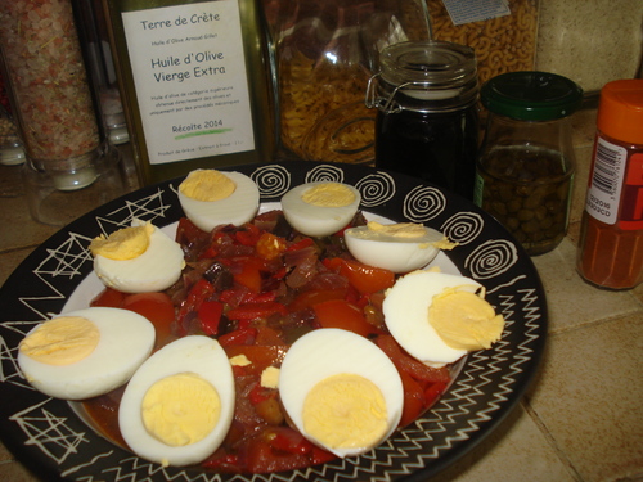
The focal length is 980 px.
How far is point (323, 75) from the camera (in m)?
0.563
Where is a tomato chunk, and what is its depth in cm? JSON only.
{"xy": [410, 363], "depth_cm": 41.8}
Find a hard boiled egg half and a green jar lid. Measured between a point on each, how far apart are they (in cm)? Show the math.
Hard boiled egg half: pixel (85, 352), depth ≈ 40.7 cm
Green jar lid: pixel (531, 95), depth ≈ 48.5 cm
Difference across the image ≈ 23.4 cm
Depth difference = 48.5 - 40.7 = 7.8 cm
Total distance = sqrt(difference across the image^2 + depth difference^2) = sqrt(23.4^2 + 7.8^2) = 24.7 cm
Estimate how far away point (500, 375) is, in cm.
39.0
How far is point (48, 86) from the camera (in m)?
0.540
